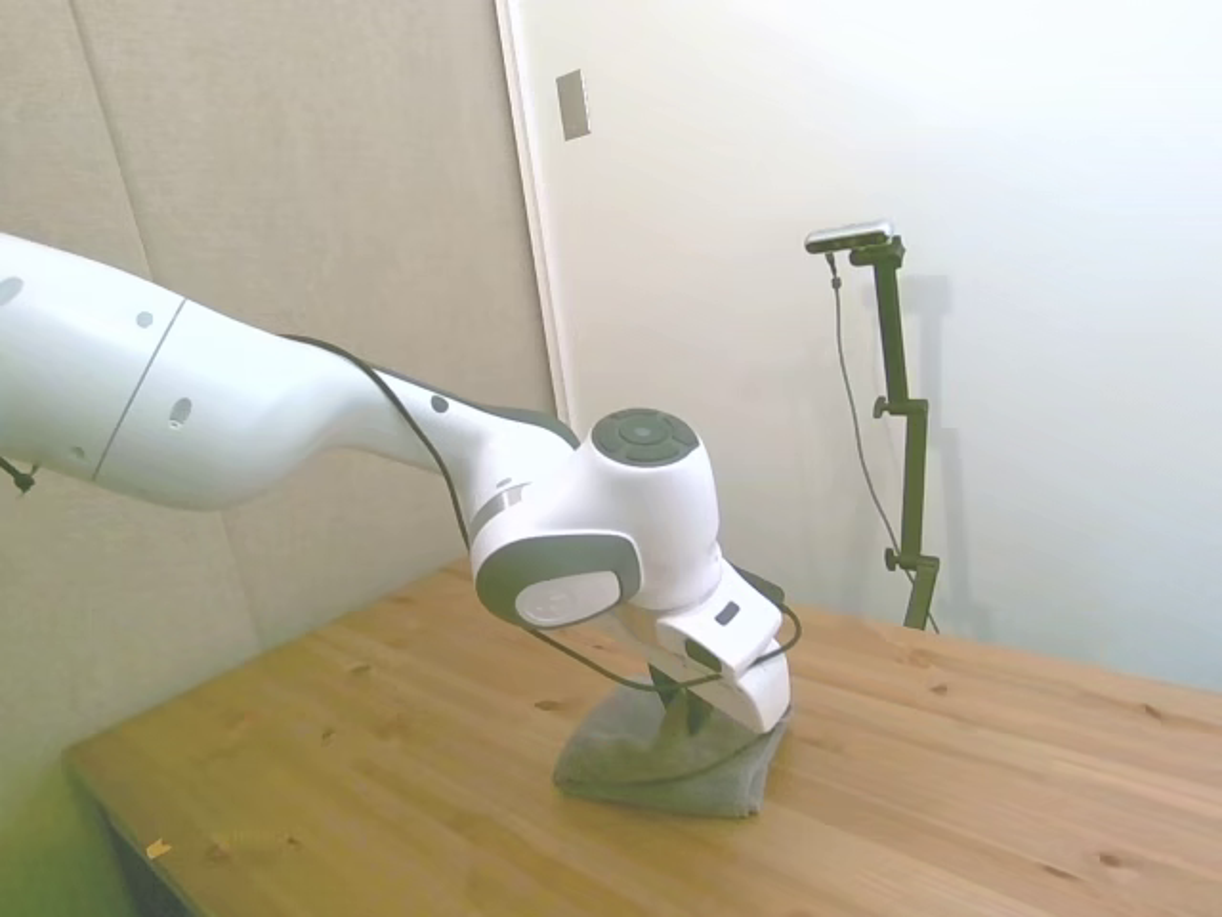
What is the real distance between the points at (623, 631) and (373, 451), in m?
0.264
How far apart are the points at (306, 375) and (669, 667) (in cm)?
37.3
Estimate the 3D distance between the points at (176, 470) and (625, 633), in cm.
38.7
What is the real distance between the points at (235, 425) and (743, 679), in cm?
37.2
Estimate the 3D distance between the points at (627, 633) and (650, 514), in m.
0.200
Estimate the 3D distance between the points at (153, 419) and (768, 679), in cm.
42.5
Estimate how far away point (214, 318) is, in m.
0.395
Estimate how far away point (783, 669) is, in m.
0.561
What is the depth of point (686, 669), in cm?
60.8
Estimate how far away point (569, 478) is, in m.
0.486
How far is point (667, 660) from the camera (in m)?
0.622
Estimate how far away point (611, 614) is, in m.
0.648
